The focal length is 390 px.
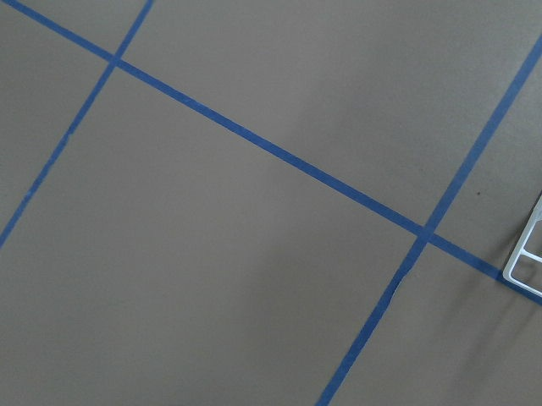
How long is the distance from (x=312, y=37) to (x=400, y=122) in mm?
130

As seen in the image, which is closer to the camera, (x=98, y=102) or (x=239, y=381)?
(x=239, y=381)

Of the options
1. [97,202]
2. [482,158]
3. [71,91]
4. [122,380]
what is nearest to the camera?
[482,158]

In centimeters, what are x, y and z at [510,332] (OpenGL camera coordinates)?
(20.6, -11.3, -33.7)

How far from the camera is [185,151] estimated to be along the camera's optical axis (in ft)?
1.388

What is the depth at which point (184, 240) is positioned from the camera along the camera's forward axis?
1.341 ft

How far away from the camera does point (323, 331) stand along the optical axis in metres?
0.368

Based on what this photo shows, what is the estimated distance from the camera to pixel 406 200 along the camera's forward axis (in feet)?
1.213

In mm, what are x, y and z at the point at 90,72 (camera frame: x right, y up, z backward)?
(-215, 153, -462)

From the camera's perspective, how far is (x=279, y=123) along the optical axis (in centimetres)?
40.6

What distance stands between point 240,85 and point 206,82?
0.128 feet

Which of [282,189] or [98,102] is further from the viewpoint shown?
[98,102]

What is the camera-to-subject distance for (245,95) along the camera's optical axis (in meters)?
0.418

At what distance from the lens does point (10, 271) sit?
445mm

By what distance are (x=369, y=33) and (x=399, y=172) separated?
0.488 feet

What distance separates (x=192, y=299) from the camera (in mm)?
398

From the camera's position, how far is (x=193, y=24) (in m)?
0.443

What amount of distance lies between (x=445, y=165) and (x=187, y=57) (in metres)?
0.295

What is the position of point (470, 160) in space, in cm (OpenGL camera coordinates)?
(18.4, 3.9, -36.3)

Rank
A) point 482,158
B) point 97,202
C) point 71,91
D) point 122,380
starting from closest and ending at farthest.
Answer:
1. point 482,158
2. point 122,380
3. point 97,202
4. point 71,91

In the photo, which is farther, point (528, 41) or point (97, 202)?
point (97, 202)

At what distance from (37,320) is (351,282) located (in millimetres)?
342

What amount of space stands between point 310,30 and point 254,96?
0.299ft
